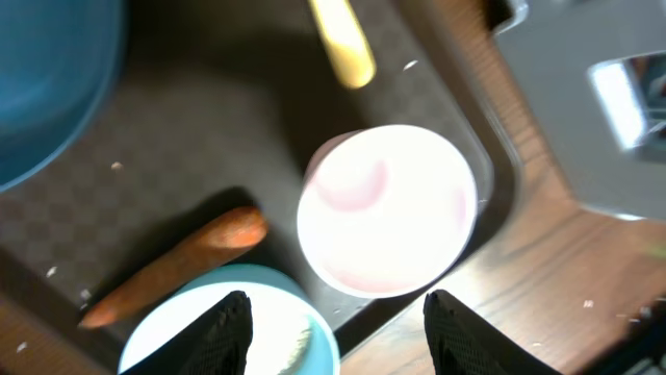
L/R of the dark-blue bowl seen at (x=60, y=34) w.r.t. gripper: Left.
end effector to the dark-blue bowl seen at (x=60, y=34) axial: 12 cm.
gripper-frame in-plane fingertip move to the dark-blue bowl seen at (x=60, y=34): Left by 14 cm; up by 7 cm.
